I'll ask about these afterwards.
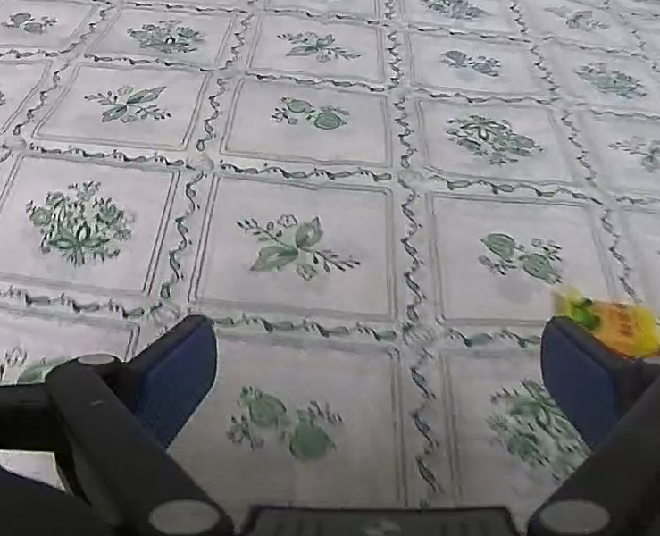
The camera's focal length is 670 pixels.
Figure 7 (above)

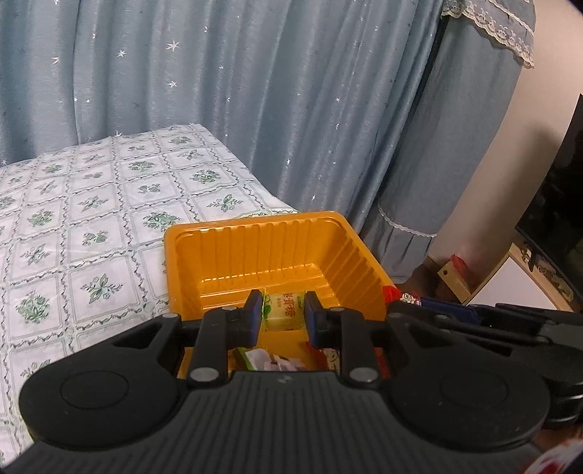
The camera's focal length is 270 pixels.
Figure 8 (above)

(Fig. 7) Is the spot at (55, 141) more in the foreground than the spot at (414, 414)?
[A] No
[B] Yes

A

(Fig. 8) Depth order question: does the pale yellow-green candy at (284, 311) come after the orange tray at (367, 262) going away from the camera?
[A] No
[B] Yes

A

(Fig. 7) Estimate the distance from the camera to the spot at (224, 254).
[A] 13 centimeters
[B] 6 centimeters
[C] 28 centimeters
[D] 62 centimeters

C

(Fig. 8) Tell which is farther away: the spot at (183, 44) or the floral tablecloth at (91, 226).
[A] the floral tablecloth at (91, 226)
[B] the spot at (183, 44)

B

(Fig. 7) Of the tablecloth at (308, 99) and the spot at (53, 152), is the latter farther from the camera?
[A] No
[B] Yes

A

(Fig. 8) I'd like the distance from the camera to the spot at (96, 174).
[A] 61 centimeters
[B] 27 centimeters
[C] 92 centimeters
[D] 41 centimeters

D

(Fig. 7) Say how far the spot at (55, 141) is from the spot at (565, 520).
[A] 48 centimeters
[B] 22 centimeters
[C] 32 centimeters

C

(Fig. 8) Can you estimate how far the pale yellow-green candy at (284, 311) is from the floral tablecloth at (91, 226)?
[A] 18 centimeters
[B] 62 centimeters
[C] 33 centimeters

C

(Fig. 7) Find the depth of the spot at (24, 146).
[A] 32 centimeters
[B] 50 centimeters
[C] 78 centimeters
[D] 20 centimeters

A

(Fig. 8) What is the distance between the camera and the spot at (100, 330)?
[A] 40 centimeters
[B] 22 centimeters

B

